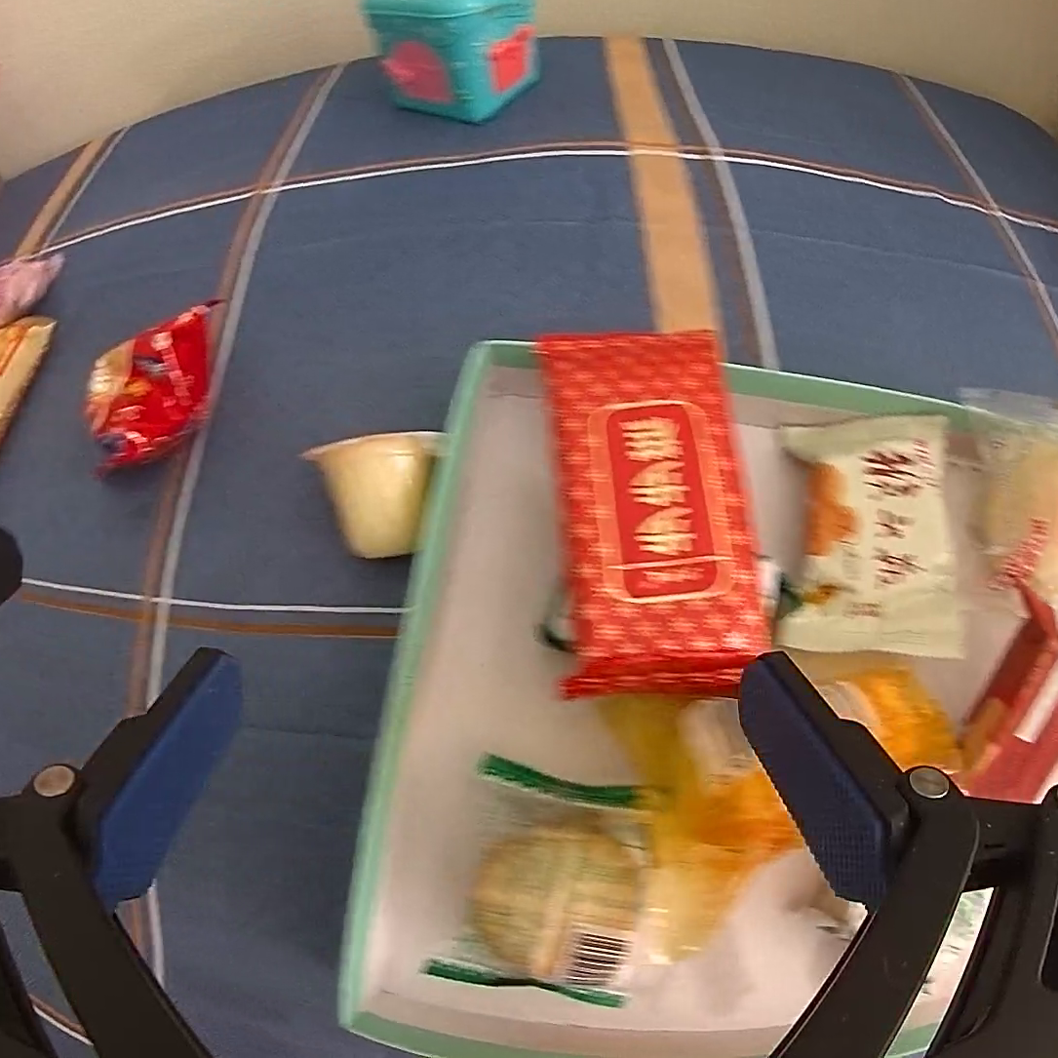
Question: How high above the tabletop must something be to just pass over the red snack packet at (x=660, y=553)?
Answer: Approx. 39 millimetres

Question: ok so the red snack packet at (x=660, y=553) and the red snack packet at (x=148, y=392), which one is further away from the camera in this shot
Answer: The red snack packet at (x=148, y=392)

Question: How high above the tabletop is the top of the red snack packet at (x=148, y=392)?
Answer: Approx. 47 millimetres

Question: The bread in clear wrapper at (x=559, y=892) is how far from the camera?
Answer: Approx. 134 millimetres

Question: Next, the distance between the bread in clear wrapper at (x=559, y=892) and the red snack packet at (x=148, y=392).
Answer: Approx. 219 millimetres

